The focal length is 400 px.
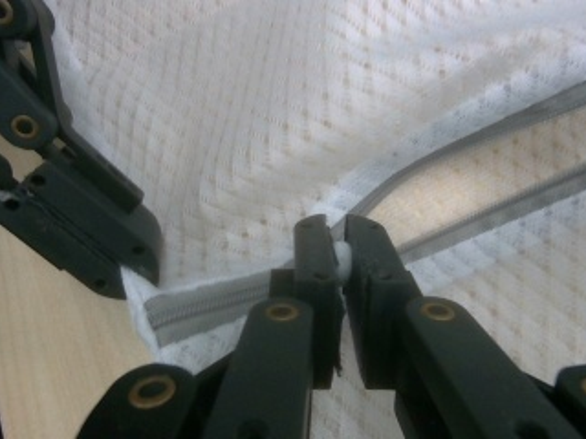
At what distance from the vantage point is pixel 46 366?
132mm

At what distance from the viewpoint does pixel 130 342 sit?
0.428 feet

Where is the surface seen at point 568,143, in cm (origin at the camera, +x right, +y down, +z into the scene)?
(7.4, -2.1, 10.6)

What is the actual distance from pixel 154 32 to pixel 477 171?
13.1cm

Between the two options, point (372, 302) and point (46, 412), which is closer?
point (372, 302)

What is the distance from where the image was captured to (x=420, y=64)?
0.14 metres

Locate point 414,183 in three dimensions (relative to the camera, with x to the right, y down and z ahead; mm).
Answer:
(35, -10, 113)

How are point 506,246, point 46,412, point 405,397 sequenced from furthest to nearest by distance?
point 46,412
point 506,246
point 405,397

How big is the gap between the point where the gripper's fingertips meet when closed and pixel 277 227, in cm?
2.0

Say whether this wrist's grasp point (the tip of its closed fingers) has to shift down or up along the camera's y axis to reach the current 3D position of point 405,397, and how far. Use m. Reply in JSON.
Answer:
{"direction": "down", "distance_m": 0.024}

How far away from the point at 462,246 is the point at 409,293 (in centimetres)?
4.2

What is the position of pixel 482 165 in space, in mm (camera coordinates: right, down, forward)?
(53, -15, 110)

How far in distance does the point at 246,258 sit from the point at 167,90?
7.6cm

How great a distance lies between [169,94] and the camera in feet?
0.50

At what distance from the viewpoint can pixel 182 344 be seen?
10.0 cm

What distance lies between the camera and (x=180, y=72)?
0.500ft

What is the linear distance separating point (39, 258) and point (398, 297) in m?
0.13

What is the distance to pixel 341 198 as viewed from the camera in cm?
12.0

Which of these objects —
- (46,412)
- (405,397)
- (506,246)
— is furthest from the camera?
(46,412)

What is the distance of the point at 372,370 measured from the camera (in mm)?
72

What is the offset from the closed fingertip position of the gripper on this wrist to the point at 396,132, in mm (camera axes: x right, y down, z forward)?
(22, -33, 11)

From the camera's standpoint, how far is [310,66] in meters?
0.14

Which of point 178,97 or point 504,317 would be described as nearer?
point 504,317

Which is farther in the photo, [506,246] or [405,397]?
[506,246]

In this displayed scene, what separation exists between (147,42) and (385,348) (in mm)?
146

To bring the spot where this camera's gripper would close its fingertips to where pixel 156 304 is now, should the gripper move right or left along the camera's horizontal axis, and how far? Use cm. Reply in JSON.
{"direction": "left", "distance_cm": 4.4}
